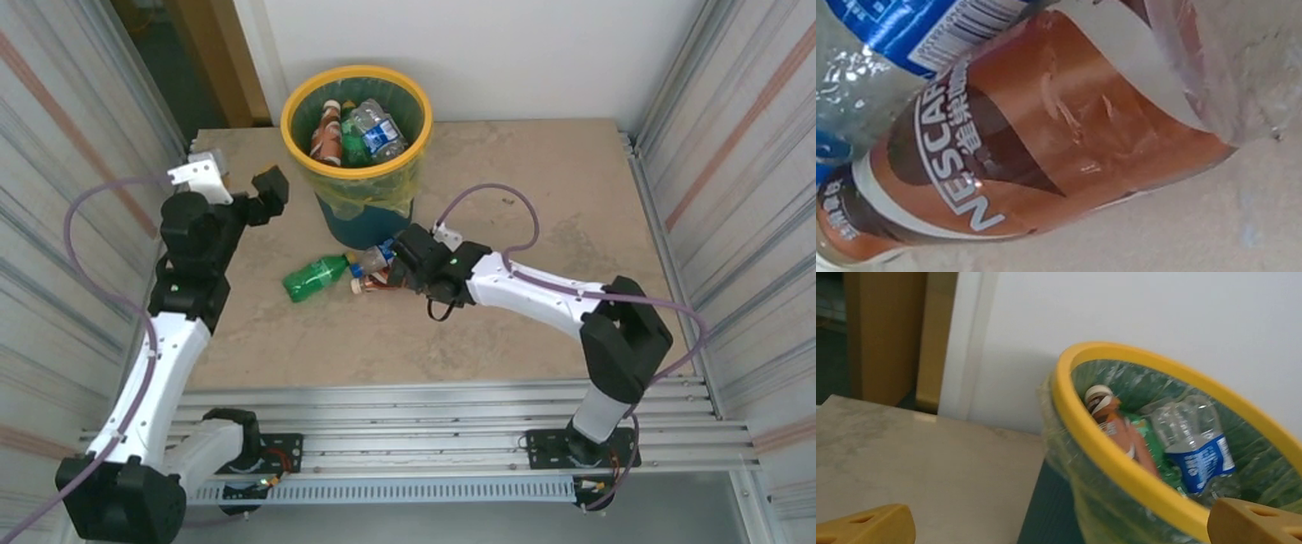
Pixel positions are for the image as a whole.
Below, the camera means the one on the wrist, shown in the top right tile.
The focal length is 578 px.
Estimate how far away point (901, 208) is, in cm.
16.6
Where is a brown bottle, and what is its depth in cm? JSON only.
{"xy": [1046, 135], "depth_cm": 13.9}
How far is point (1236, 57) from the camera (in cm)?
18.7
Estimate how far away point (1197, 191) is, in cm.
19.1
